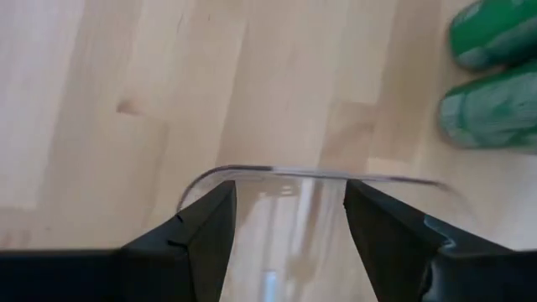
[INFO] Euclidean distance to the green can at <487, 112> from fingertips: 20.6 cm
